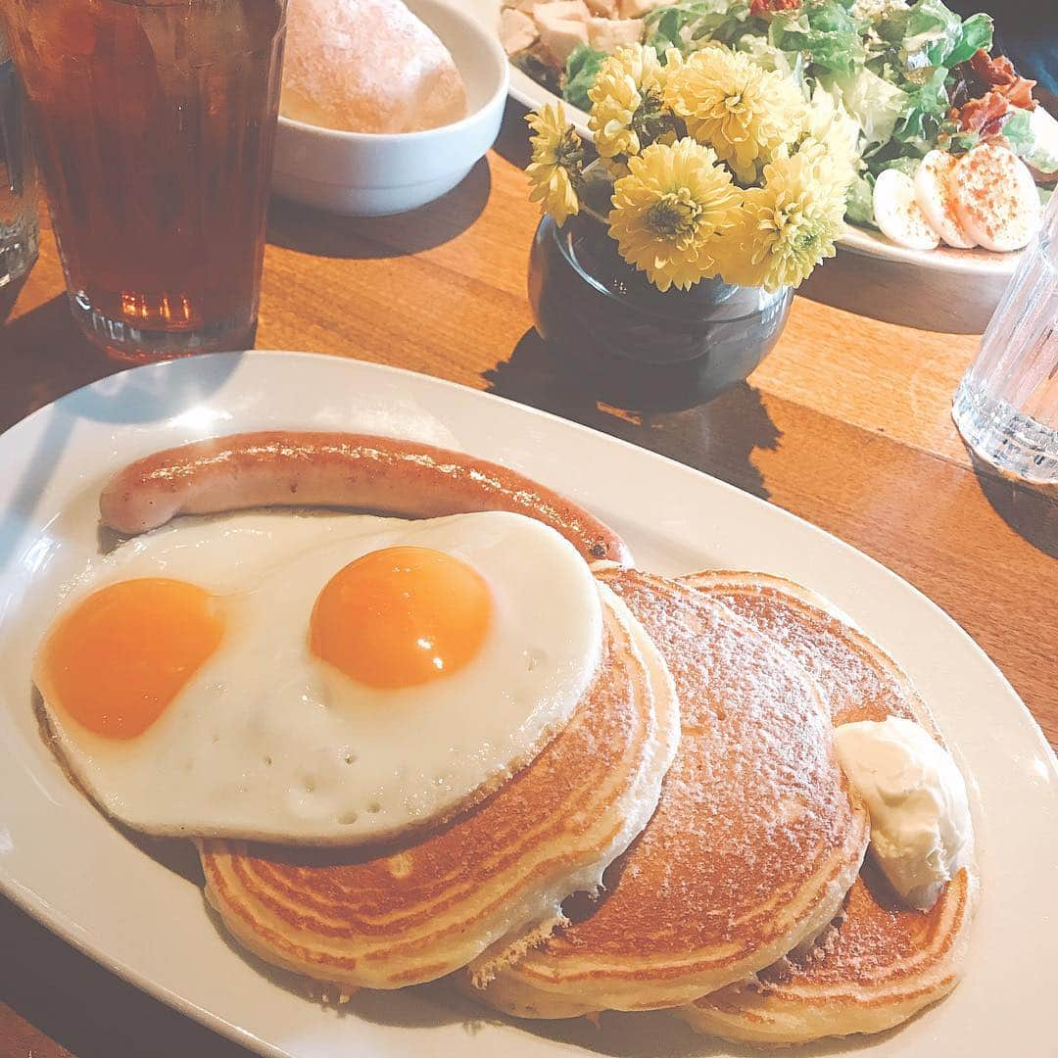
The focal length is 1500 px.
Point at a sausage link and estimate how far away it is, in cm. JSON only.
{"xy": [336, 486], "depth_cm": 44.4}
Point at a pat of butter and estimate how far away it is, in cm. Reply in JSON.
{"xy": [908, 803], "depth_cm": 37.3}
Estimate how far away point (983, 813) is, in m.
0.401
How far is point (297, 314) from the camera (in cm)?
52.7
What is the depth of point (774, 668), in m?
0.399
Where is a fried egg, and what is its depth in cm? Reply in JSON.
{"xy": [317, 672], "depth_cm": 38.4}
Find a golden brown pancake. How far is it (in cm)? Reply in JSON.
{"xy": [466, 851], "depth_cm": 35.8}
